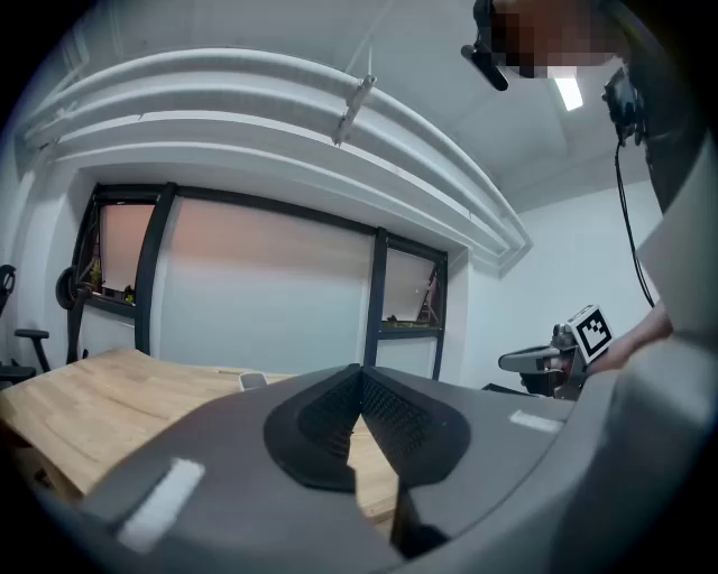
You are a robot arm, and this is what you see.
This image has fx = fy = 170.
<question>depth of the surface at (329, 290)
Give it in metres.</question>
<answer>1.296 metres</answer>
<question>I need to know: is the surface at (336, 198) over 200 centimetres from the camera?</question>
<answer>no</answer>
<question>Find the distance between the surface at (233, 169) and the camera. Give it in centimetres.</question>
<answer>73.0 centimetres</answer>
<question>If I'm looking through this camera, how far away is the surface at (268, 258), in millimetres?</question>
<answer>1109 millimetres</answer>
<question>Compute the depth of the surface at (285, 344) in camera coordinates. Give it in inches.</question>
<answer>44.4 inches</answer>
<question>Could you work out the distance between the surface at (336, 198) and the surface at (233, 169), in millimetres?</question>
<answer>658 millimetres</answer>
